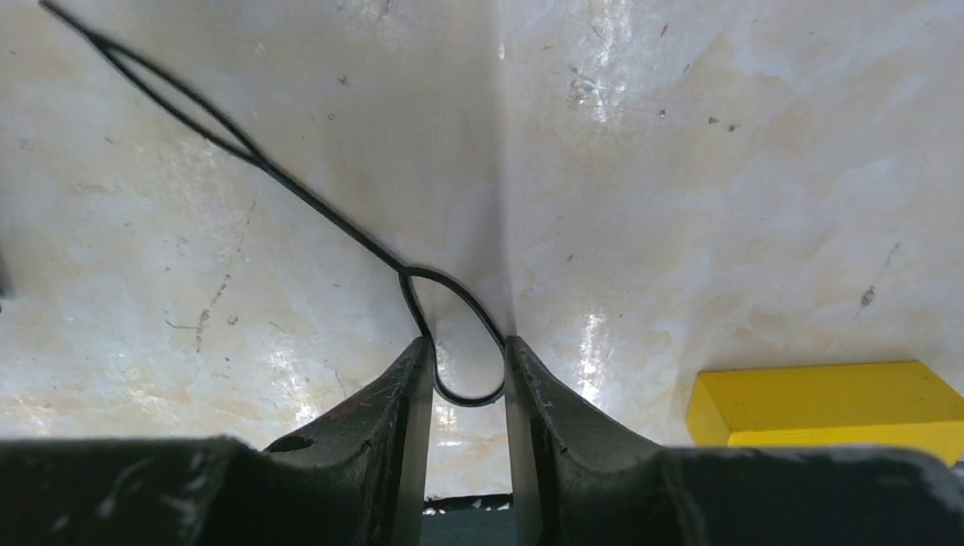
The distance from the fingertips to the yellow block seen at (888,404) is 12.8 cm.
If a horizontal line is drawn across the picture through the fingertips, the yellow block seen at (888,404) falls below it.
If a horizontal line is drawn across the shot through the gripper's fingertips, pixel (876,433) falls below it.
